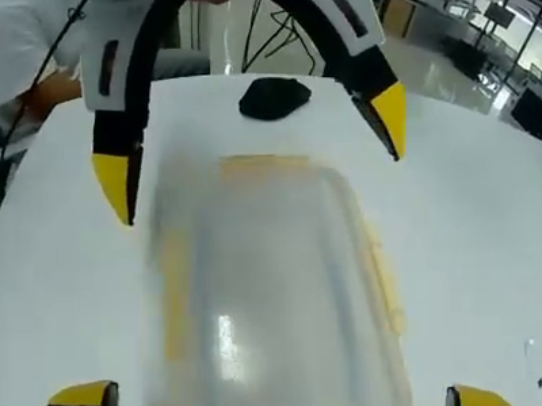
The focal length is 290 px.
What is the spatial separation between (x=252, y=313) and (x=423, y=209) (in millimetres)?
213

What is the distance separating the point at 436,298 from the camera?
0.21 metres

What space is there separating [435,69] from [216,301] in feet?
12.55

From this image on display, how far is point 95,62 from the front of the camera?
0.10 m

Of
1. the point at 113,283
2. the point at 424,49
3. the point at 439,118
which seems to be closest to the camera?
the point at 113,283

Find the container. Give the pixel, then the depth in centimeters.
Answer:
[275, 310], 19.7 centimeters

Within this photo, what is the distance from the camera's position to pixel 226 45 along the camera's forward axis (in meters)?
2.27

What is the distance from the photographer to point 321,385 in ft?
0.54

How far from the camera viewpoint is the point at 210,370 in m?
0.17

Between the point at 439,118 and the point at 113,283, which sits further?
the point at 439,118

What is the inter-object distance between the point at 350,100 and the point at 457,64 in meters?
4.51

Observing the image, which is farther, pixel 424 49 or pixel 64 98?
pixel 424 49

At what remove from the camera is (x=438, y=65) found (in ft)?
10.00

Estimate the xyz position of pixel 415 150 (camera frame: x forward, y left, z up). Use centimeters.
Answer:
(34.8, -19.2, 7.6)

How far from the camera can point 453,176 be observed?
0.33m

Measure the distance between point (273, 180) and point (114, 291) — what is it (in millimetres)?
175

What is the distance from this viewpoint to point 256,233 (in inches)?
9.34

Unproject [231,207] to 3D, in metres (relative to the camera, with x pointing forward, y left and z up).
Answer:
(0.252, 0.035, -0.004)
